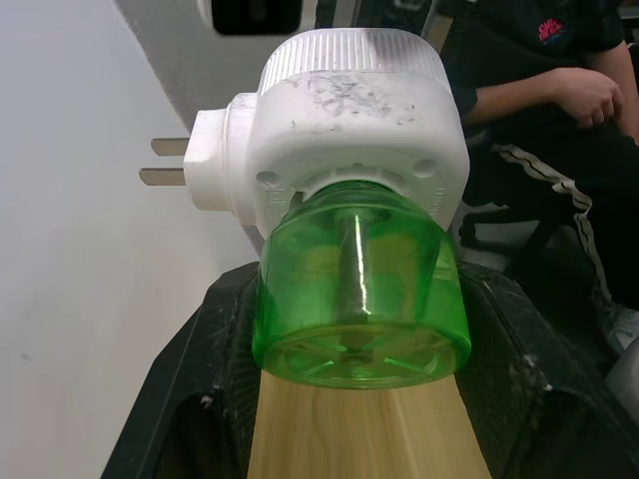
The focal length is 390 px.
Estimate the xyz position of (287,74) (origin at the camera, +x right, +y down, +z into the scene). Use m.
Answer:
(-0.007, -0.039, 0.092)

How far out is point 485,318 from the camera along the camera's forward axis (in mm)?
69

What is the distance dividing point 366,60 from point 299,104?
0.061 ft

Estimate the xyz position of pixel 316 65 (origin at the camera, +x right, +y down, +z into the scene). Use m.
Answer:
(0.000, -0.040, 0.089)

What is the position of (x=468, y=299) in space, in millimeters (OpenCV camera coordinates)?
(29, 12, 76)

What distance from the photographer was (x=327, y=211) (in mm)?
73

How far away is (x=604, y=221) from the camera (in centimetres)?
83.4

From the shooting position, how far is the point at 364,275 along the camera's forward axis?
6.7 centimetres

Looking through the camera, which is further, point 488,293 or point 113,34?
point 113,34

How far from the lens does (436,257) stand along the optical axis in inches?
2.85

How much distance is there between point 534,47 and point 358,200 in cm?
94.8

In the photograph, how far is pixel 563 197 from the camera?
0.911 metres

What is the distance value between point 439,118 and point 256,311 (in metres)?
0.056

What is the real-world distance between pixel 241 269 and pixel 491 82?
3.071ft

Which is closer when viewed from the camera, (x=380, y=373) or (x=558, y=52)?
(x=380, y=373)

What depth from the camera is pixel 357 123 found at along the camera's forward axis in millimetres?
79

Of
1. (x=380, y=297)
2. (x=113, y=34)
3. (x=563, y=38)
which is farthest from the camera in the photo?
(x=563, y=38)

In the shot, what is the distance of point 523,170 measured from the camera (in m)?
0.933

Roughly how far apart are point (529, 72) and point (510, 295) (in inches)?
37.25

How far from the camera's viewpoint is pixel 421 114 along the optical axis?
0.270 feet

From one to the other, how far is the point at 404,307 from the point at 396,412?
0.284 metres

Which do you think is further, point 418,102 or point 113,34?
point 113,34

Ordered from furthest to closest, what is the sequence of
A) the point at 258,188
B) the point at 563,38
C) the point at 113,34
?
the point at 563,38
the point at 113,34
the point at 258,188
